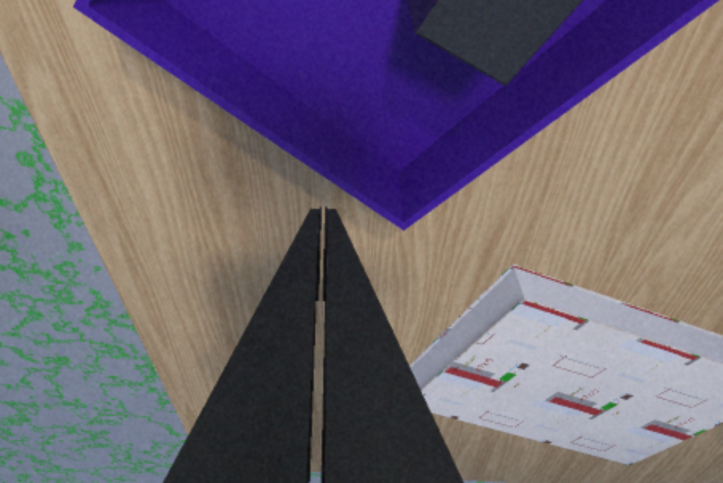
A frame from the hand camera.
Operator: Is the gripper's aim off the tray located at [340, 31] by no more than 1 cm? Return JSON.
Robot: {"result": false}
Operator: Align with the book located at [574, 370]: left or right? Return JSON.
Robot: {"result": "right"}
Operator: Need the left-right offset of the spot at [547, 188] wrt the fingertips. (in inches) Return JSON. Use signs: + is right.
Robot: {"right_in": 4.4}
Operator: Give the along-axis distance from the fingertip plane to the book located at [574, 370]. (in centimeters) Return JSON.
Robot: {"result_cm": 8.8}
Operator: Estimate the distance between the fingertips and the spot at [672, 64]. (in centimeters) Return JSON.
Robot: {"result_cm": 17.4}
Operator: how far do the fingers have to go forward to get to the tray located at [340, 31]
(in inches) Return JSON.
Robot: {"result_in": 4.0}
